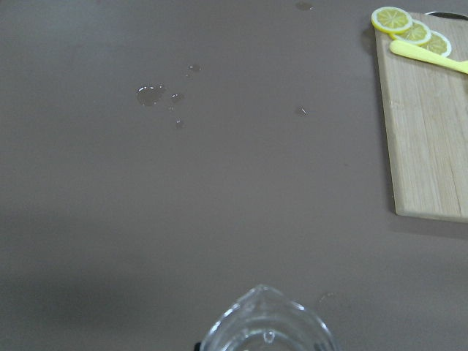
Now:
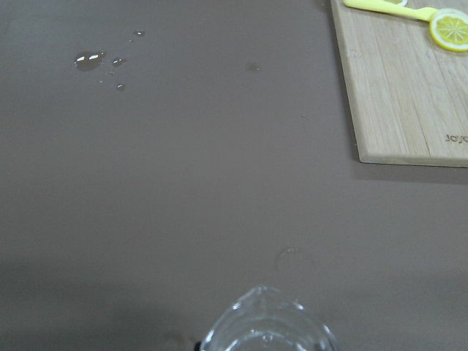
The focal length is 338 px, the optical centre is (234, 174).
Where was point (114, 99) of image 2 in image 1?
[174, 136]
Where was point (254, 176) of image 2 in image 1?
[299, 222]
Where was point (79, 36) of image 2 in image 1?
[140, 68]
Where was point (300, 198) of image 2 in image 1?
[339, 246]
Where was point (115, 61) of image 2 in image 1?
[174, 97]
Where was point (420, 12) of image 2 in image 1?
[462, 65]
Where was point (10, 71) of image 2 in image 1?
[79, 101]
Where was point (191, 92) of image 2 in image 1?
[243, 133]
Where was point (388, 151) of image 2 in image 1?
[423, 208]
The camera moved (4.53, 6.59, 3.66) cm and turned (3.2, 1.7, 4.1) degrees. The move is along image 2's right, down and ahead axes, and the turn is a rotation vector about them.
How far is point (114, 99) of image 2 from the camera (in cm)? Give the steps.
In image 1: (174, 136)
Lens distortion: small
Without the rotation = (174, 136) rotated by (-3.2, -1.7, -4.1) degrees = (162, 160)
Shift in y = 160 - 99 = 61 px
Pixels from centre = 160 - 174 = -14 px
Depth = (focal length * move down - pixels from centre * move ahead) / shift = (338 * 6.59 - (-14) * 3.66) / 61 = (2227.42 - (-51.24)) / 61 = 2278.66 / 61 = 37.4 cm
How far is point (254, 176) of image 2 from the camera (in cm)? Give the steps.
In image 1: (299, 222)
Lens distortion: small
Without the rotation = (299, 222) rotated by (-3.2, -1.7, -4.1) degrees = (293, 237)
Shift in y = 237 - 176 = 61 px
Pixels from centre = 237 - 174 = 63 px
Depth = (focal length * move down - pixels from centre * move ahead) / shift = (338 * 6.59 - 63 * 3.66) / 61 = (2227.42 - 230.58) / 61 = 1996.84 / 61 = 32.7 cm
